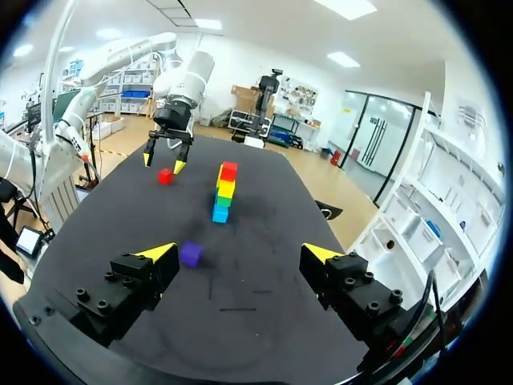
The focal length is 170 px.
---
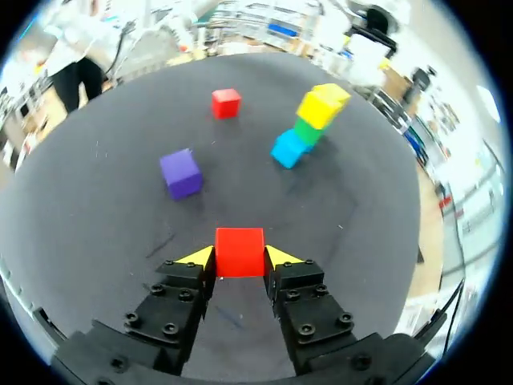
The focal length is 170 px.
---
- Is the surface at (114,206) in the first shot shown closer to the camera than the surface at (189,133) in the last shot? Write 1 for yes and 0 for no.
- 0
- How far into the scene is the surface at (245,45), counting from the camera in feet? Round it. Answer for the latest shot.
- ~8 feet
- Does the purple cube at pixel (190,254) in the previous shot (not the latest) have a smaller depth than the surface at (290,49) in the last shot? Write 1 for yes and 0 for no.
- 1
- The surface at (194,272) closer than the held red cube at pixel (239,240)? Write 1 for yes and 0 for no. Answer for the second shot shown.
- 1
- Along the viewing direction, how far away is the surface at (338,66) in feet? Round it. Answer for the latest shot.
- ~7 feet
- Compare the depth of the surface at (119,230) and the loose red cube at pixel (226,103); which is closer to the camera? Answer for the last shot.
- the surface at (119,230)
